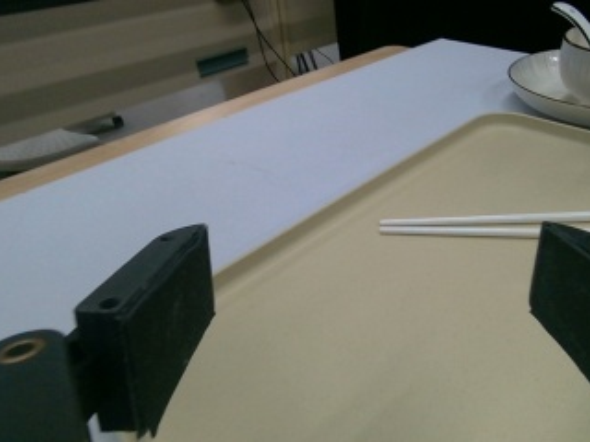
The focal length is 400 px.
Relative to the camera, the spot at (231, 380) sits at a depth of nineteen centimetres.
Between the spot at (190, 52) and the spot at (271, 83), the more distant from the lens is the spot at (271, 83).
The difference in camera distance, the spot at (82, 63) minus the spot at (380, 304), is ninety-nine centimetres.
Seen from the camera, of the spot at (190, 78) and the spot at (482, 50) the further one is the spot at (190, 78).
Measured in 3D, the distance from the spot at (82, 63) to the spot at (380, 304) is one hundred twenty-nine centimetres.
